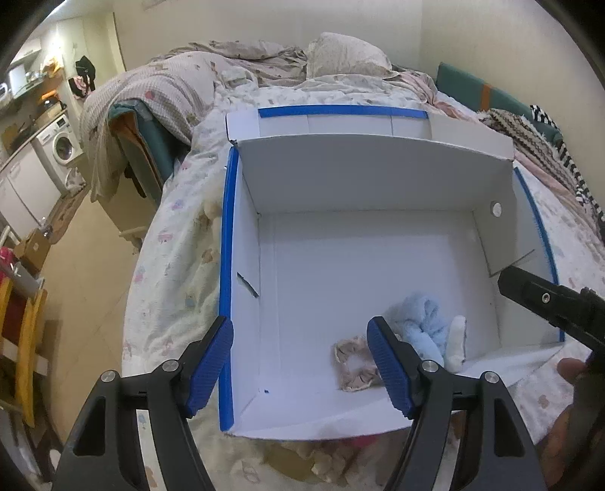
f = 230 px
Looking through the camera, pixel column 273, row 325 is about 24.3 cm away.
The photo places pixel column 304, row 358 at a depth of 22.8 cm.
The z-distance from the camera to pixel column 482, row 338 is 22.2 cm.
Of pixel column 239, row 409 and pixel column 394, row 258, the more distant from the viewpoint is pixel column 394, row 258.
The z-distance from the camera to pixel column 187, row 113 is 41.1 cm.
As far as I can tell, pixel column 273, row 357 is 22.9 cm from the camera.
The 3D distance between pixel column 273, row 357 and pixel column 239, row 409 comes to 9.6 cm.
Going straight from pixel column 273, row 325 to pixel column 187, row 113 covers 49.0 cm.
